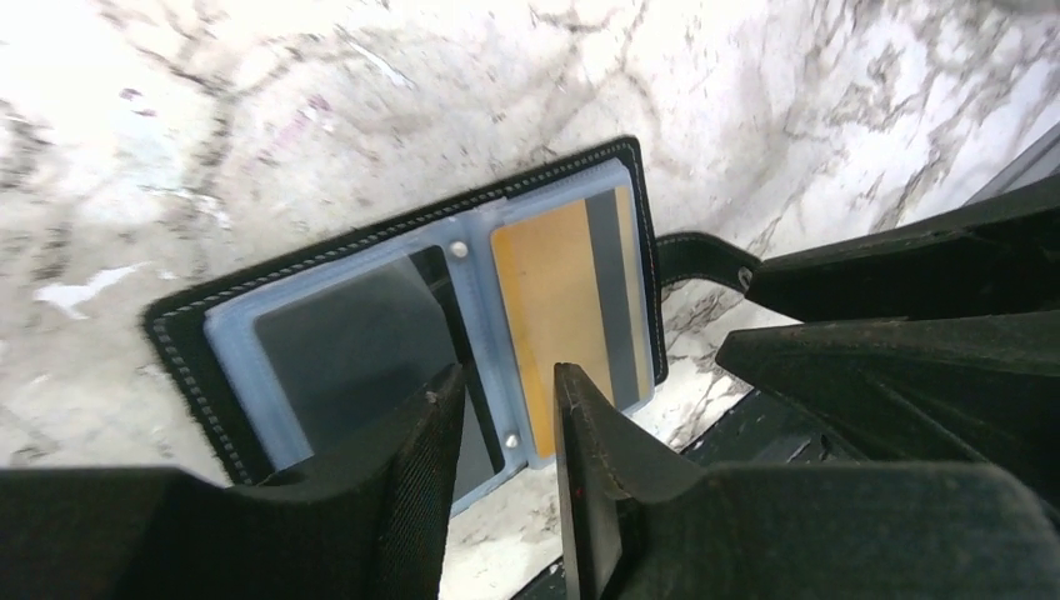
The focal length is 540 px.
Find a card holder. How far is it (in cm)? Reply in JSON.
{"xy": [498, 281], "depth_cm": 16.7}
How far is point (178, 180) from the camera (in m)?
0.123
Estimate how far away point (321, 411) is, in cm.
14.7
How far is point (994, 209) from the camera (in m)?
0.136
